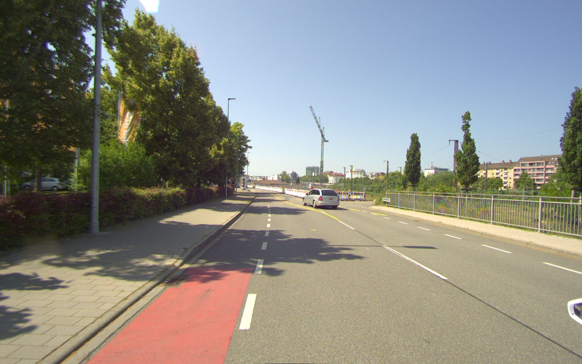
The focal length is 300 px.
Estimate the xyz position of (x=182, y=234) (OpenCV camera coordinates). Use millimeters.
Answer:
(-2898, 1268, 7818)

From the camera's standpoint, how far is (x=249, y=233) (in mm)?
9121

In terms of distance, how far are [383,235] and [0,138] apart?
1030 centimetres

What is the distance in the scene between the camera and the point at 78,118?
302 inches

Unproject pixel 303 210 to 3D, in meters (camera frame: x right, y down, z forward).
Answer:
(0.58, 1.48, 17.61)

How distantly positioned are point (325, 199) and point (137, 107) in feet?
40.2

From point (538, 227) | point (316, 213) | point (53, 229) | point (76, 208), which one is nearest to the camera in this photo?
point (53, 229)

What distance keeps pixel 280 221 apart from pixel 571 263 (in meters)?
8.87

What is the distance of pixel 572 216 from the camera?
11905mm

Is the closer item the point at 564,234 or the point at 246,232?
the point at 246,232

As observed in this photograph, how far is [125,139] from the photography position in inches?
573

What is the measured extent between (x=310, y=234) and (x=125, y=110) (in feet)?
44.0

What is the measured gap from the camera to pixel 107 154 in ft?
43.2

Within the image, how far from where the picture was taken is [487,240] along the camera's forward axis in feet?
30.4

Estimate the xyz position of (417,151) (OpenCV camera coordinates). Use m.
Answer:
(10.64, -2.66, 25.49)

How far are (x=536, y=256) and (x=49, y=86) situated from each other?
12235 mm

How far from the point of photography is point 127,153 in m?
13.5

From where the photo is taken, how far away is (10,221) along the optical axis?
5513 millimetres

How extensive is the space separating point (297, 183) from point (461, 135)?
29710mm

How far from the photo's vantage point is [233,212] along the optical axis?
558 inches

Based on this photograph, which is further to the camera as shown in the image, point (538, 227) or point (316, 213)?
point (316, 213)

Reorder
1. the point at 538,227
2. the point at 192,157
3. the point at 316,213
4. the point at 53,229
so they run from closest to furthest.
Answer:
the point at 53,229
the point at 538,227
the point at 316,213
the point at 192,157

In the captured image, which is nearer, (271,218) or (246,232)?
(246,232)
